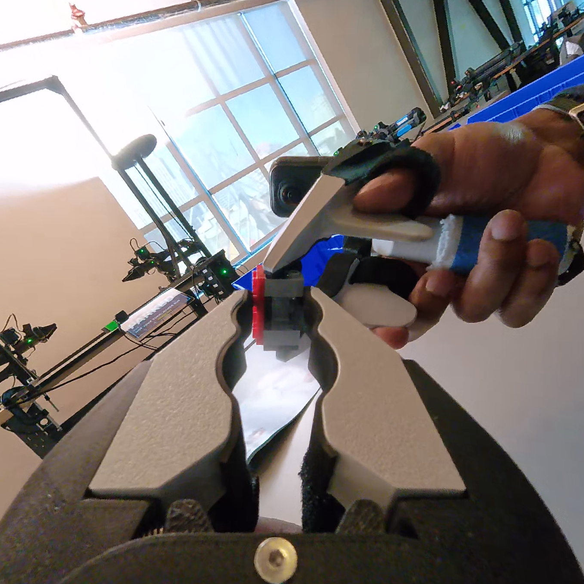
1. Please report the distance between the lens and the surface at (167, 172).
About 313.5 cm.
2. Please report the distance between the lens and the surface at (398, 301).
About 19.9 cm.
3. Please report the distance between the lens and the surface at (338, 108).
About 455.8 cm.
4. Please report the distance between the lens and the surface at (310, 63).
About 435.6 cm.
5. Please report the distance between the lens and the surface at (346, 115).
About 459.0 cm.
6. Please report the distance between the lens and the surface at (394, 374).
About 8.8 cm.
